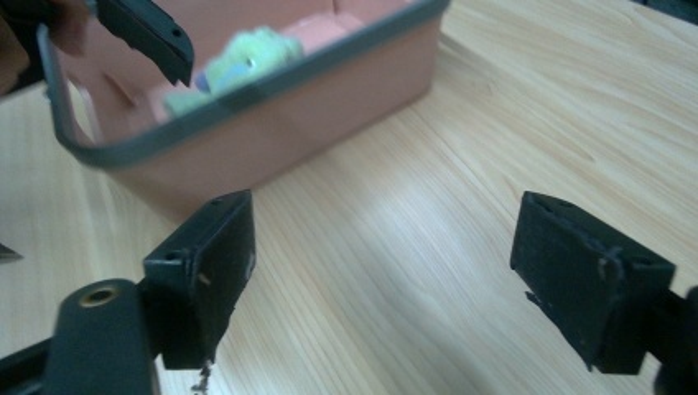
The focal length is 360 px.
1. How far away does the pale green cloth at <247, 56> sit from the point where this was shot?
11.2 in
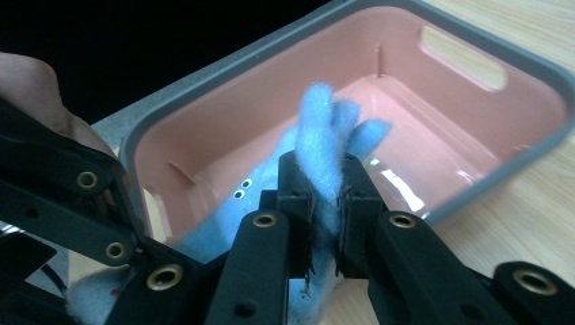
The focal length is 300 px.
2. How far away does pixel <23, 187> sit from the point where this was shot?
3.0 in
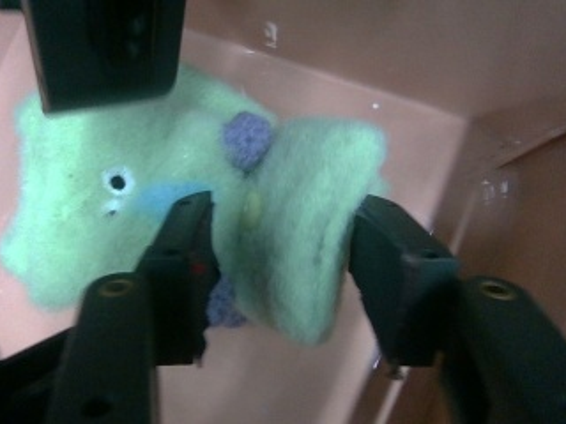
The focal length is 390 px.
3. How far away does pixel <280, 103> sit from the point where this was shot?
6.1 in
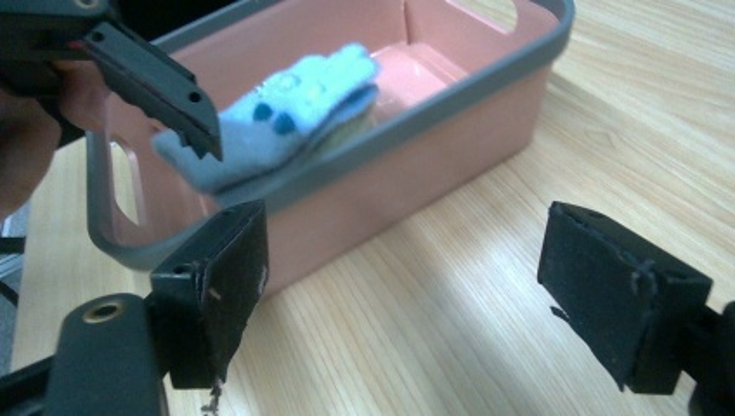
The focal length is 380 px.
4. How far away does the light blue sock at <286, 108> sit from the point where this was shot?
8.6 in
